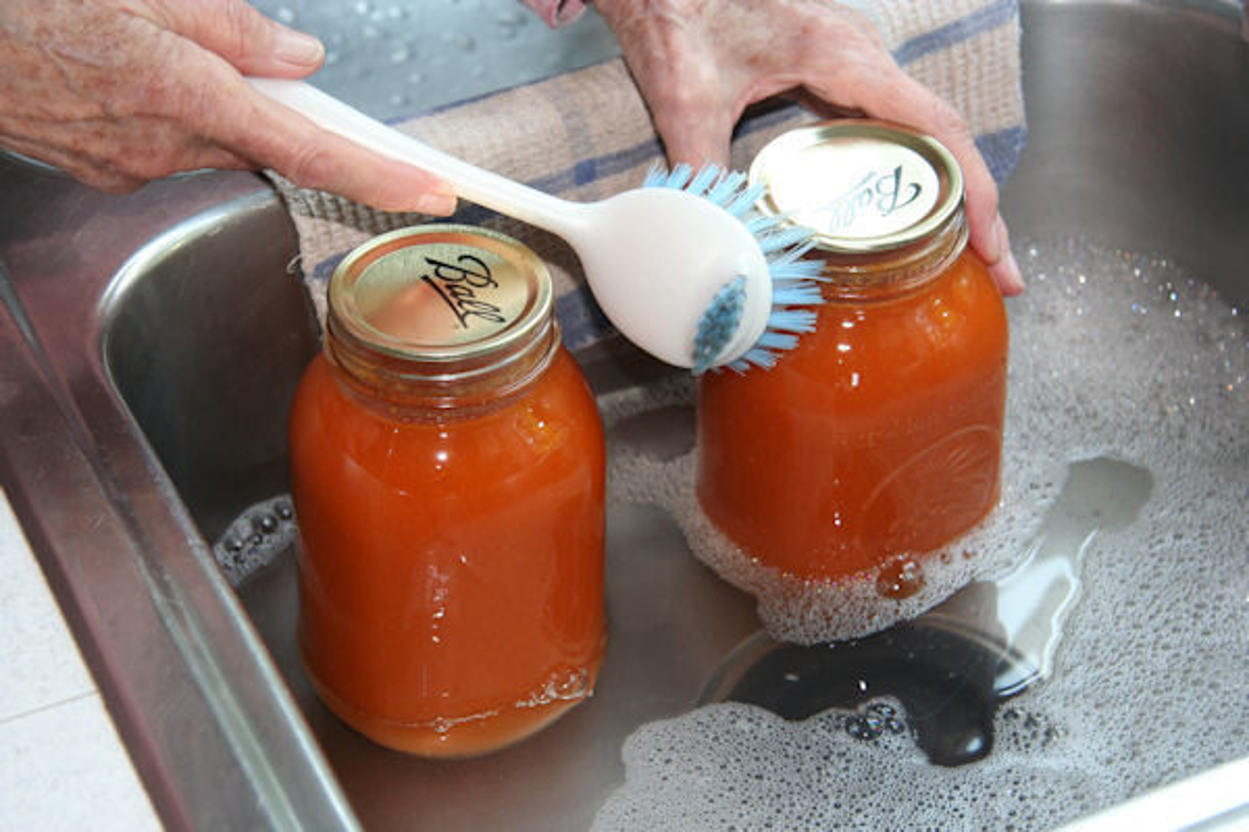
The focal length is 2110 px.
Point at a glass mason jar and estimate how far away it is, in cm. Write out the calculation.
Location: (448, 500)
Edges: (436, 225), (456, 754)
Apparent span = sqrt((456 - 436)**2 + (754 - 225)**2) = 529 px
Real span ~ 16.9 cm
Depth = focal length * real span / apparent span = 2110 * 16.9 / 529 = 67.4 cm
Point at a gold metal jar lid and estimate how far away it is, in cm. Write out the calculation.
Location: (440, 302)
Edges: (329, 306), (552, 298)
Apparent span = sqrt((552 - 329)**2 + (306 - 298)**2) = 223 px
Real span ~ 7.0 cm
Depth = focal length * real span / apparent span = 2110 * 7.0 / 223 = 66.2 cm
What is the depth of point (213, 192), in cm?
78.7
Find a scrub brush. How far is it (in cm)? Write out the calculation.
Location: (640, 246)
Edges: (248, 80), (814, 321)
Apparent span = sqrt((814 - 248)**2 + (321 - 80)**2) = 615 px
Real span ~ 19.9 cm
Depth = focal length * real span / apparent span = 2110 * 19.9 / 615 = 68.3 cm
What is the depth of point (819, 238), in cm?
69.2
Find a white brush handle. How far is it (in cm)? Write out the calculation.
Location: (427, 157)
Edges: (252, 78), (581, 227)
Apparent span = sqrt((581 - 252)**2 + (227 - 78)**2) = 361 px
Real span ~ 12.0 cm
Depth = focal length * real span / apparent span = 2110 * 12.0 / 361 = 70.1 cm
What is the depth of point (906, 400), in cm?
72.3
